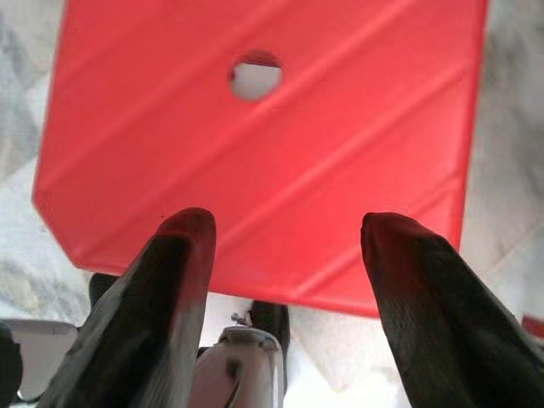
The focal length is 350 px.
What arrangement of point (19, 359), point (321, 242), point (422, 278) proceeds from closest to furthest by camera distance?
point (422, 278) → point (321, 242) → point (19, 359)

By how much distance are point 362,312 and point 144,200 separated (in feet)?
0.465

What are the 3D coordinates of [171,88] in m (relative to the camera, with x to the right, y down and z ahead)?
(-0.060, -0.066, 0.202)

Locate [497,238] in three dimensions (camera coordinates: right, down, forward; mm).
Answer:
(402, 68, 600)

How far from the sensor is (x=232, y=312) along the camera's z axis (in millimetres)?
620

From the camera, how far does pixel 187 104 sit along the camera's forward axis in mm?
201

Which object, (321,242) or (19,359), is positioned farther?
(19,359)

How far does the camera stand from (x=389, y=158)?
19.2 centimetres

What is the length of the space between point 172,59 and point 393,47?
5.08 inches

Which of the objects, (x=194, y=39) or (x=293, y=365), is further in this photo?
(x=293, y=365)

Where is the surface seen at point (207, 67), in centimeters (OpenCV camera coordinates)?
(-3.8, -7.8, 20.1)

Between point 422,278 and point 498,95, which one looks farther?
point 498,95

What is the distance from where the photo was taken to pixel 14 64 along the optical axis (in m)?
0.689

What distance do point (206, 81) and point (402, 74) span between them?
11.4 centimetres

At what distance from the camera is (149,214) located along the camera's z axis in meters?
0.202

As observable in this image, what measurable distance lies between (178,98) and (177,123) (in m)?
0.015

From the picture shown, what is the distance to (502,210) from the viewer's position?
60.1 cm

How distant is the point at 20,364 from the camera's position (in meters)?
0.385

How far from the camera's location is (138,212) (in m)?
0.203

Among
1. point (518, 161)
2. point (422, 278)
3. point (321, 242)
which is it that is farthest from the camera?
point (518, 161)

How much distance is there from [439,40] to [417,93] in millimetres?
33

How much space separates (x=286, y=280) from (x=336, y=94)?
0.110m

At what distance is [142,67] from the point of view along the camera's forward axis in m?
0.204
